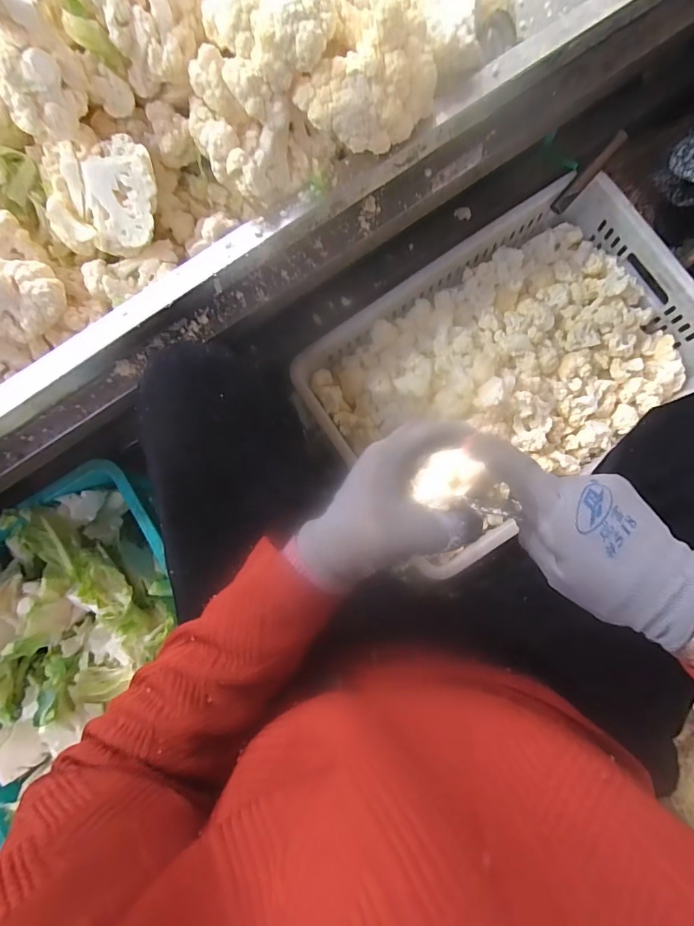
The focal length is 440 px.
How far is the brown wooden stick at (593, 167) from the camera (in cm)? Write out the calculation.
Opposite edges: (625, 131), (553, 212)
Physical span ≈ 14.5 cm
Span in the image = sqrt((625 - 553)^2 + (212 - 131)^2) = 108 px
Depth = focal length * physical span / span in the image = 440 * 14.5 / 108 = 59.1 cm
